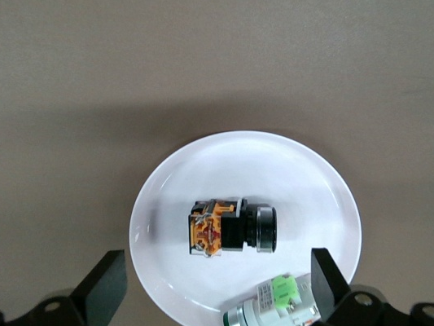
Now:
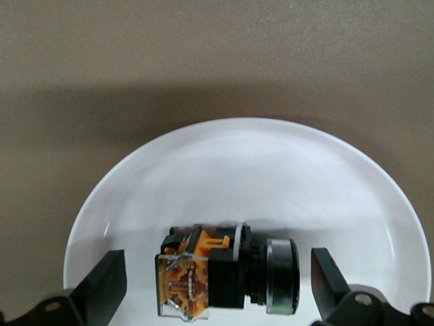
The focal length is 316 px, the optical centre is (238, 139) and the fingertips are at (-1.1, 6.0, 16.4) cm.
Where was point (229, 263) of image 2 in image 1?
[233, 218]
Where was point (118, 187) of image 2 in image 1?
[162, 175]
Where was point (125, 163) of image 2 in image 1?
[169, 159]
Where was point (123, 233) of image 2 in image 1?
[165, 205]
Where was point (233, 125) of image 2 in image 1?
[235, 135]
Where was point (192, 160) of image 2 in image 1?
[209, 158]
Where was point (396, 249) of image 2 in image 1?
[341, 209]
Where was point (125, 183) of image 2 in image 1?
[167, 173]
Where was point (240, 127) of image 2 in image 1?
[240, 136]
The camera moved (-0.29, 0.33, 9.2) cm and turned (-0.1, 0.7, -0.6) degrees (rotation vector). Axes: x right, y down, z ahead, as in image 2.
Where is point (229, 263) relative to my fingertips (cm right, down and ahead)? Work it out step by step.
In image 1: (233, 218)
Lens distortion: small
With the camera's turn undone = (233, 218) rotated by (0.1, -0.7, 0.6) degrees = (228, 217)
Shift in y = 217 - 263 = -46 px
Pixels from centre = 217 - 139 = 78 px
Depth = (focal length * move down - pixels from centre * move ahead) / shift = (316 * 0.33 - 78 * 9.2) / (-46) = (104.28 - 717.6) / (-46) = -613.32 / (-46) = 13.3 cm
Right of the camera = (x - centre x) * depth / focal length = (229 - 238) * 13.3 / 316 = -0.4 cm
Down from the camera = (y - centre y) * depth / focal length = (263 - 139) * 13.3 / 316 = 5.2 cm
Offset = (right, down, depth) - fingertips = (-0.4, 5.2, 13.3) - (-1.1, 6.0, 16.4) = (0.7, -0.8, -3.1) cm
Is that point where the fingertips would close? maybe
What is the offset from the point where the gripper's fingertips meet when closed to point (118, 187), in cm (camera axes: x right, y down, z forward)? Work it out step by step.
In image 1: (162, 175)
Lens distortion: small
With the camera's turn undone = (162, 175) rotated by (0.1, -0.7, 0.6) degrees = (158, 174)
Shift in x = 158 - 118 = 40 px
Pixels from centre = 158 - 238 = -80 px
Depth = (focal length * move right - pixels from centre * move ahead) / shift = (316 * (-0.29) - (-80) * 9.2) / 40 = (-91.64 - (-736)) / 40 = 644.36 / 40 = 16.1 cm
Right of the camera = (x - centre x) * depth / focal length = (118 - 238) * 16.1 / 316 = -6.1 cm
Down from the camera = (y - centre y) * depth / focal length = (187 - 139) * 16.1 / 316 = 2.4 cm
Offset = (right, down, depth) - fingertips = (-6.1, 2.4, 16.1) - (-1.1, 6.0, 16.4) = (-5.0, -3.6, -0.3) cm
Is that point where the fingertips would close? no
